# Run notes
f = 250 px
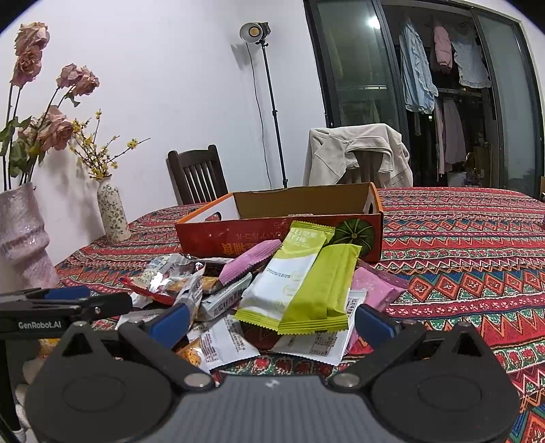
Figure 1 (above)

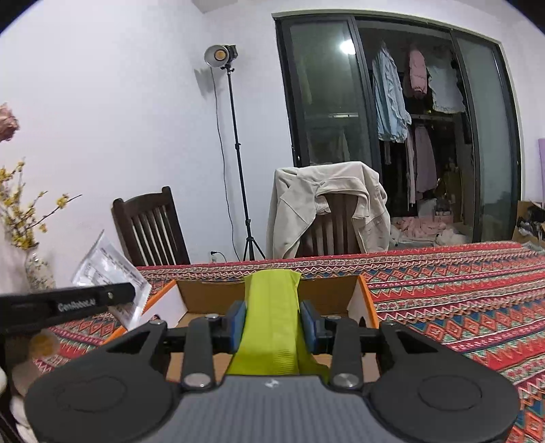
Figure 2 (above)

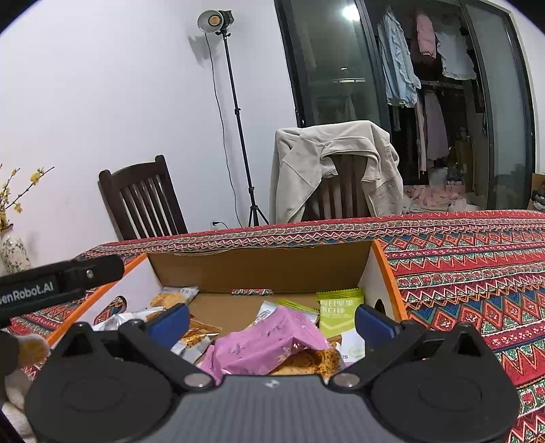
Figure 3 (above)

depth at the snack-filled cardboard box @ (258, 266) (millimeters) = 318
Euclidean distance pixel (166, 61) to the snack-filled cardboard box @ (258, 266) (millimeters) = 1378
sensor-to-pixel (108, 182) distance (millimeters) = 707
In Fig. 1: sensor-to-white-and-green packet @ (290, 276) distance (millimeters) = 239
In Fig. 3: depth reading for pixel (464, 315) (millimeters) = 219
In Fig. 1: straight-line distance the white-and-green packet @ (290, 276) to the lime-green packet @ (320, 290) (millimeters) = 40
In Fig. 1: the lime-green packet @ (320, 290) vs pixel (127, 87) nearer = lime-green packet @ (320, 290)
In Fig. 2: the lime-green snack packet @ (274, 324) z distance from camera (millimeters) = 118
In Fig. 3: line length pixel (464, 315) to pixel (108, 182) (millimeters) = 962
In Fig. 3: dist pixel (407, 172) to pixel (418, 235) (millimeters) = 2888
